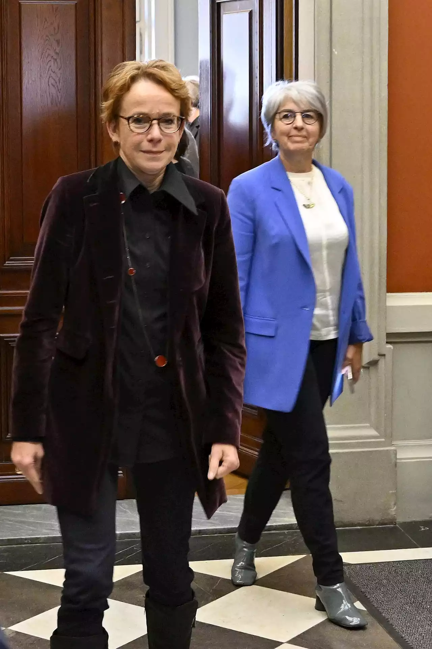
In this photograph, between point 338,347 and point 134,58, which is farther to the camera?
point 134,58

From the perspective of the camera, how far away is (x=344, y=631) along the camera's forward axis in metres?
2.68

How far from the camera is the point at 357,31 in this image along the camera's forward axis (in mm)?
3619

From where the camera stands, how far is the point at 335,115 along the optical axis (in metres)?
3.63

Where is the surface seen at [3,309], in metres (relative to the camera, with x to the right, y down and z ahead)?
(-0.96, -0.07, 3.92)

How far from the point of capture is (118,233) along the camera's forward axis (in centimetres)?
176

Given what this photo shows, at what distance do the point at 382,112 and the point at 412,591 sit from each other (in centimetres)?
195

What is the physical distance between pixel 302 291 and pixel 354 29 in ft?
4.96

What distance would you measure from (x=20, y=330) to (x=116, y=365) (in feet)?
0.72

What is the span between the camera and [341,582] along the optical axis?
273 centimetres

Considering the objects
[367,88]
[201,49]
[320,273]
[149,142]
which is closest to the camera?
[149,142]

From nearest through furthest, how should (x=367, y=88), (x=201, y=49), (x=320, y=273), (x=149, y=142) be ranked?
(x=149, y=142)
(x=320, y=273)
(x=367, y=88)
(x=201, y=49)

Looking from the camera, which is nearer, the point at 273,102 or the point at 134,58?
the point at 273,102

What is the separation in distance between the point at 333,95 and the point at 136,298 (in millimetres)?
2167

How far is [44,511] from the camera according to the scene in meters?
3.88

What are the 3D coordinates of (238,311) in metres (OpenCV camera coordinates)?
(0.05, -0.03, 1.95)

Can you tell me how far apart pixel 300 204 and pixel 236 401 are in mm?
1036

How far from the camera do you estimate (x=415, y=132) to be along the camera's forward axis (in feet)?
12.4

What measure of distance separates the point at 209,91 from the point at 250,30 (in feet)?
1.24

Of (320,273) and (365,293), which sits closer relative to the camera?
(320,273)

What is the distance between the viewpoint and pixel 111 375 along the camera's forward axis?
174cm

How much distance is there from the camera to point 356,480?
12.2 ft

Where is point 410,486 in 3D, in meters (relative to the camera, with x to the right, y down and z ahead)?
(0.86, 0.72, 3.83)
